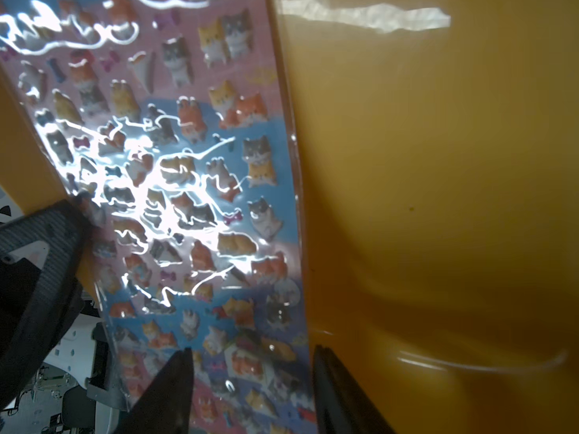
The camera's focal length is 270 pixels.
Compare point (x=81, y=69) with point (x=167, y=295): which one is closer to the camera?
It's point (x=81, y=69).

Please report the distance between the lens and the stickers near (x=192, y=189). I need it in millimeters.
It's about 88 mm away.

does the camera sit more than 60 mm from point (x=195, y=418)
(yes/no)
yes

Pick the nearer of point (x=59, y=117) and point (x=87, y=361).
It looks like point (x=59, y=117) is nearer.

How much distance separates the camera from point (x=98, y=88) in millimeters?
76 mm or so.

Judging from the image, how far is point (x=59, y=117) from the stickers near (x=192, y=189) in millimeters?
About 52 mm, straight-line.

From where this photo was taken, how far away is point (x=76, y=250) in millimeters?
Estimated at 94 mm.

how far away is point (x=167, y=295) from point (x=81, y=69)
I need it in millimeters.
Approximately 81 mm.

